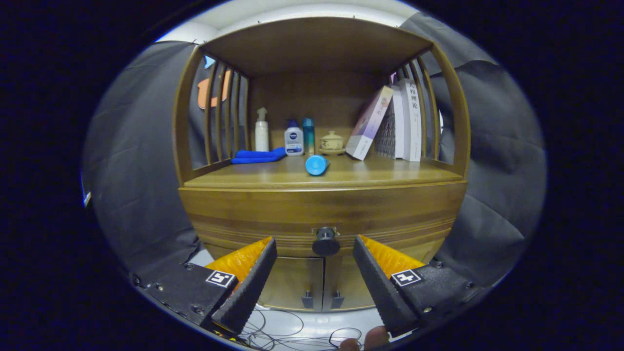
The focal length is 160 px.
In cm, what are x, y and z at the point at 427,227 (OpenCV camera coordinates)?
(19.7, 10.1, 21.3)

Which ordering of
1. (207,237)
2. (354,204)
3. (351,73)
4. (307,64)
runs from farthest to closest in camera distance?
(351,73)
(307,64)
(207,237)
(354,204)

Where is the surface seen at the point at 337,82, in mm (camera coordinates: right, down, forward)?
(74, -392, 457)

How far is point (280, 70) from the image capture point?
411 millimetres

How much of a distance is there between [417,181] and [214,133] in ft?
1.50

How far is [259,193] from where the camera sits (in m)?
0.20

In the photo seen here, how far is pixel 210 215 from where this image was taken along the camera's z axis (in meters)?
0.21

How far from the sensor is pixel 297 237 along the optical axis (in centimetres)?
21.8

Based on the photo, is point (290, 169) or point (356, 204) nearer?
point (356, 204)

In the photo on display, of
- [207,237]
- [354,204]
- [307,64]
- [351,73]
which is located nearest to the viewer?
[354,204]

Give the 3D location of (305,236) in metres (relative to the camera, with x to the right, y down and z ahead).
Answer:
(-0.016, 0.099, 0.217)

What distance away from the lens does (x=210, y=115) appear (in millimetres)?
278

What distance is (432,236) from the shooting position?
8.64 inches

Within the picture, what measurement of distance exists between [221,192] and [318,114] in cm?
43.0

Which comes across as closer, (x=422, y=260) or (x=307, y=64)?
(x=422, y=260)

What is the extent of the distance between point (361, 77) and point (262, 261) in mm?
646

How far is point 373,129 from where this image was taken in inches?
13.60

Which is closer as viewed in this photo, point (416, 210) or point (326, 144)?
point (416, 210)

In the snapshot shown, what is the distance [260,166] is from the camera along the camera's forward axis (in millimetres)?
341

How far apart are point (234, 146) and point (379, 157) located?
0.43 metres

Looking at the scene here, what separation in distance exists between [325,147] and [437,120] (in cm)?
33.2

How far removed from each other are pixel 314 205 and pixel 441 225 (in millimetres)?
251

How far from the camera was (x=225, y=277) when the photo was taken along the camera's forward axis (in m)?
0.06
